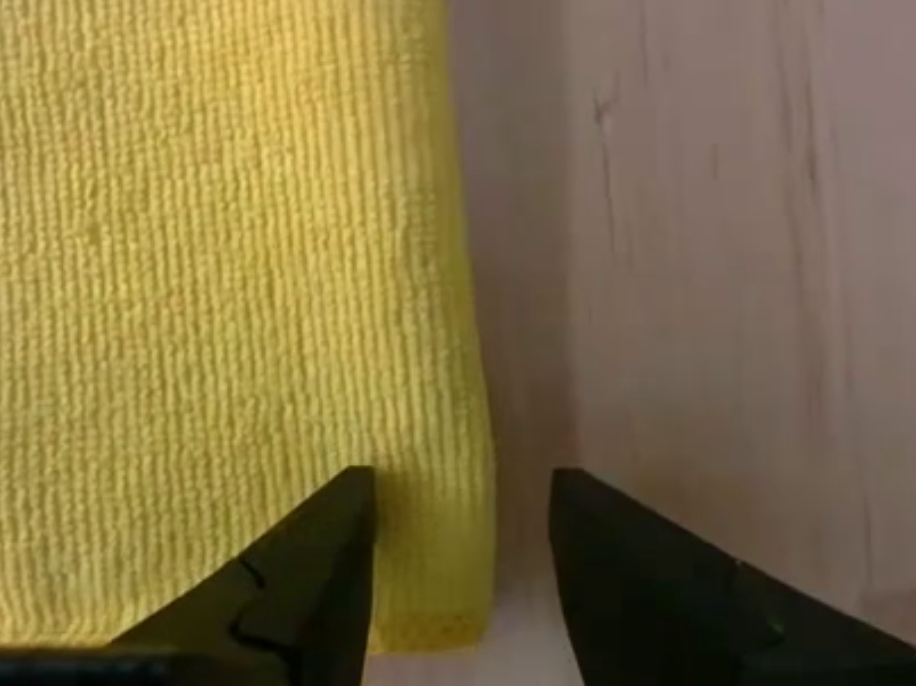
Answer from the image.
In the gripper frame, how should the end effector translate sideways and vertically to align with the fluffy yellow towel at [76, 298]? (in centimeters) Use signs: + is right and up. -6.0, 2.9
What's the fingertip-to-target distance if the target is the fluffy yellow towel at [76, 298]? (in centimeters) 6.8
